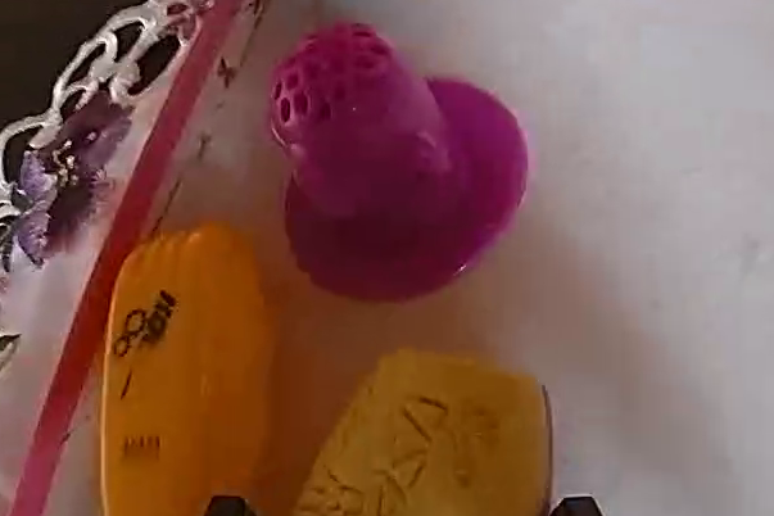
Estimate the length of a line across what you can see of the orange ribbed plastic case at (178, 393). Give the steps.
True size ≈ 3.3 cm
Endpoints: (101, 389), (274, 398)
Apparent size = √((274 − 101)² + (398 − 389)²) = 173 px
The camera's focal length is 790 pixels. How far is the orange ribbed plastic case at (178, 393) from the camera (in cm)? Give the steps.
Distance = focal length × true size / apparent size = 790 × 3.3 / 173 = 15.1 cm
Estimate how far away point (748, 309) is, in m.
0.136
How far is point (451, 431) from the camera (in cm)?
11.9
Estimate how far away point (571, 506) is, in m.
0.110
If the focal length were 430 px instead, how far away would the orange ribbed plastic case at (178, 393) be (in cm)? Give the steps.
Distance = focal length × true size / apparent size = 430 × 3.3 / 173 = 8.2 cm
